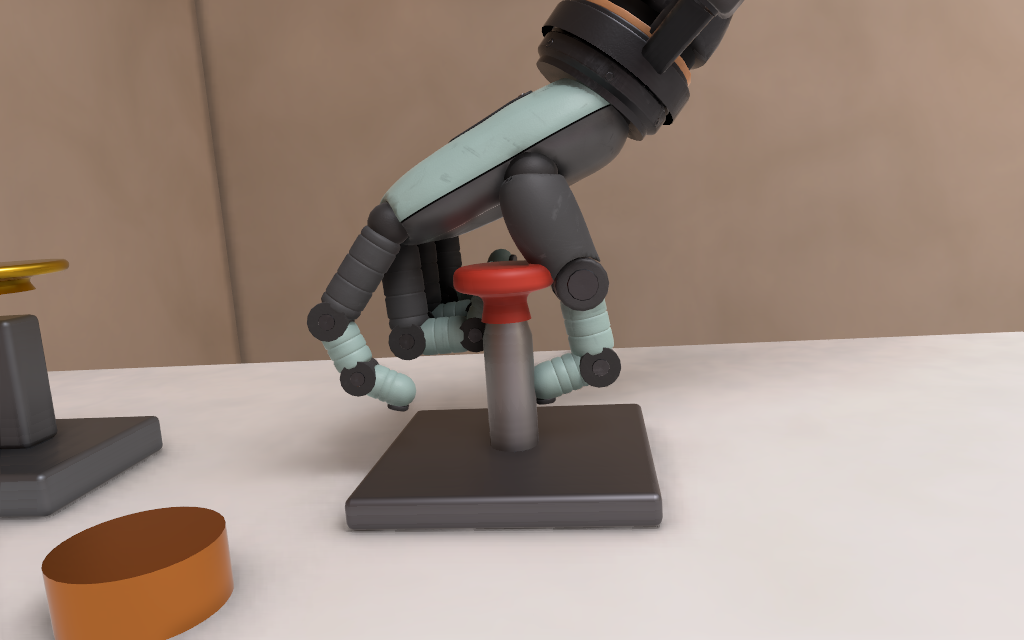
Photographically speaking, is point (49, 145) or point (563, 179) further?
point (49, 145)

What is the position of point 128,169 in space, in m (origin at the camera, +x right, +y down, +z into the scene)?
(-0.909, -0.357, 1.723)

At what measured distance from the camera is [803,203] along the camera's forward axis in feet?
6.46

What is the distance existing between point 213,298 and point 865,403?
2004 mm

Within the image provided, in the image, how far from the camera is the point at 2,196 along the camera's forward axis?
1351 millimetres

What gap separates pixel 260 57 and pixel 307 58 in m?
0.14

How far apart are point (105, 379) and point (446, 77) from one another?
1645 mm

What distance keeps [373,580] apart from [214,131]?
2151 mm

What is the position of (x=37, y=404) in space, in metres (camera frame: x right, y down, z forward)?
(-0.209, 0.037, 0.320)

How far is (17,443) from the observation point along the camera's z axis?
314mm

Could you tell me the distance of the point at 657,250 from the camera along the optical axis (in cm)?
203.0

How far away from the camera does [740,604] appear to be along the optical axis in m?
0.20

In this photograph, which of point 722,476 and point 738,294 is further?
point 738,294

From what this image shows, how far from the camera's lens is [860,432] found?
321 mm

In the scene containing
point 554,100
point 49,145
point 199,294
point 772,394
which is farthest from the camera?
point 199,294

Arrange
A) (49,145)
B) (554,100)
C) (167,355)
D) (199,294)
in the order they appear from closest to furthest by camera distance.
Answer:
(554,100)
(49,145)
(167,355)
(199,294)

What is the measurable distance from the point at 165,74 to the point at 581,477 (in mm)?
2002

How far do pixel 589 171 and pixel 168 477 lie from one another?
0.743 feet

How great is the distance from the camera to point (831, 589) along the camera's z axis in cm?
20.0

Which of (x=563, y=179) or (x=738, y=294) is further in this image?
(x=738, y=294)

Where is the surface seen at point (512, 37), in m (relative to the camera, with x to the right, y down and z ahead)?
(0.001, -0.767, 1.975)

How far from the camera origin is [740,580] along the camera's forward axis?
0.681 feet

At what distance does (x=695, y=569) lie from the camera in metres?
0.21
